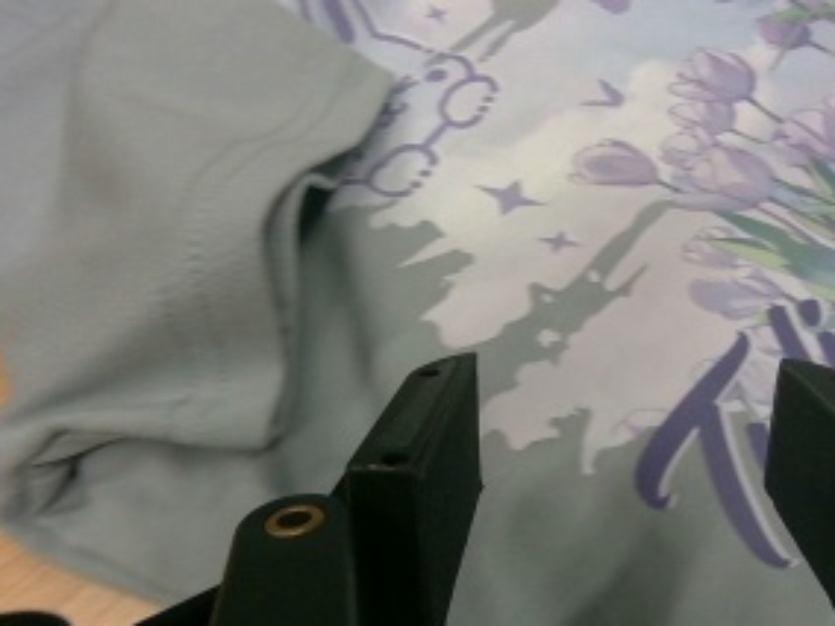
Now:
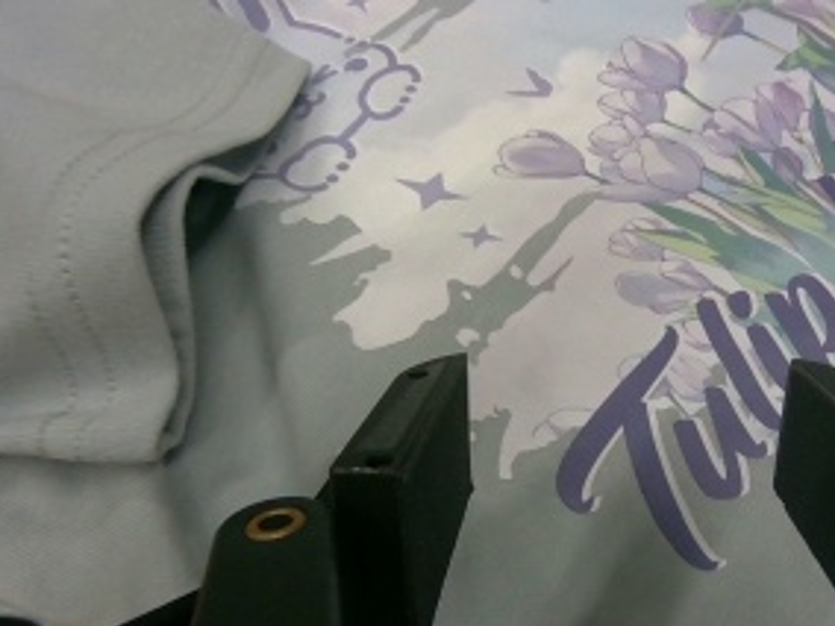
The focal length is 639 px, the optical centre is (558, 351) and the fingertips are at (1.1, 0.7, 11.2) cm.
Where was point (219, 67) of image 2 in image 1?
[313, 79]
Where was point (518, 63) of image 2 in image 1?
[591, 74]
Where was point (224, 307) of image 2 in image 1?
[318, 305]
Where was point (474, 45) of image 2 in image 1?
[549, 56]
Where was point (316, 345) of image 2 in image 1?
[407, 343]
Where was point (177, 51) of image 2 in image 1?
[276, 64]
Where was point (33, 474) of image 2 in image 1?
[157, 457]
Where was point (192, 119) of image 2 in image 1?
[293, 128]
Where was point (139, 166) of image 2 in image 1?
[259, 174]
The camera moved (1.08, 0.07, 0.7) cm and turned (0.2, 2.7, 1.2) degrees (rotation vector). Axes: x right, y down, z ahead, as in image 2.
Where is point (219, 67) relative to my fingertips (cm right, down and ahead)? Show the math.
In image 1: (313, 79)
Lens distortion: small
Corrected for the turn = (313, 79) rotated by (-0.2, -2.7, -1.2) degrees = (272, 82)
Shift in x = 272 - 219 = 53 px
Pixels from centre = 272 - 558 = -286 px
Depth = (focal length * move right - pixels from centre * move ahead) / shift = (639 * 1.08 - (-286) * 0.7) / 53 = (690.12 - (-200.2)) / 53 = 890.32 / 53 = 16.8 cm
Right of the camera ~ -9.0 cm
Down from the camera ~ -7.6 cm
From the fingertips = (right, down, depth) - fingertips = (-9.0, -7.6, 16.8) - (1.1, 0.7, 11.2) = (-10.1, -8.3, 5.6) cm
Between the fingers? no
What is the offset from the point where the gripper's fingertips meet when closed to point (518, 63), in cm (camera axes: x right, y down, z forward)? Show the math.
In image 1: (591, 74)
Lens distortion: small
Corrected for the turn = (591, 74) rotated by (-0.2, -2.7, -1.2) degrees = (555, 77)
Shift in x = 555 - 518 = 37 px
Pixels from centre = 555 - 558 = -3 px
Depth = (focal length * move right - pixels from centre * move ahead) / shift = (639 * 1.08 - (-3) * 0.7) / 37 = (690.12 - (-2.1)) / 37 = 692.22 / 37 = 18.7 cm
Right of the camera = (x - centre x) * depth / focal length = (518 - 558) * 18.7 / 639 = -1.2 cm
Down from the camera = (y - centre y) * depth / focal length = (63 - 351) * 18.7 / 639 = -8.4 cm
From the fingertips = (right, down, depth) - fingertips = (-1.2, -8.4, 18.7) - (1.1, 0.7, 11.2) = (-2.3, -9.1, 7.5) cm
Between the fingers? no
